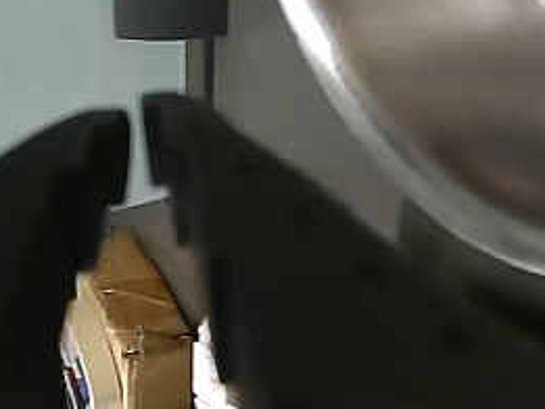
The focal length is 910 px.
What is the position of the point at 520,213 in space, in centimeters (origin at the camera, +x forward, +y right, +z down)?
(21.6, 6.2, 0.2)

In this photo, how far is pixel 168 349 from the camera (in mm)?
747

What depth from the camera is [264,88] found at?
20.03 inches

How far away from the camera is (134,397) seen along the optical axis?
2.458 ft

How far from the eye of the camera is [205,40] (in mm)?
552

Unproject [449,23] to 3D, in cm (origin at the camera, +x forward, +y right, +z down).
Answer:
(27.8, 5.7, -5.7)

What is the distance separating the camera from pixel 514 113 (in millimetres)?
259

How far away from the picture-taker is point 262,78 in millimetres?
509

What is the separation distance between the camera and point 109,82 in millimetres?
555

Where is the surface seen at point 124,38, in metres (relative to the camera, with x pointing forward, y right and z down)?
(0.525, -0.087, -0.099)

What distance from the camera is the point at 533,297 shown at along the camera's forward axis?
1.172ft

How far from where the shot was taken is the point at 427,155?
0.809 feet
